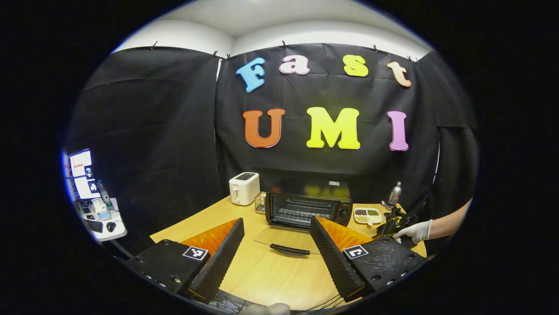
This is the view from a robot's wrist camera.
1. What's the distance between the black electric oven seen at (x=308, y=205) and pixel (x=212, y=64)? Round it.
130cm
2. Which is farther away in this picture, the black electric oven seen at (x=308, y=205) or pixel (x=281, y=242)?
The black electric oven seen at (x=308, y=205)
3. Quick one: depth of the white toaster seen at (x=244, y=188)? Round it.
67cm
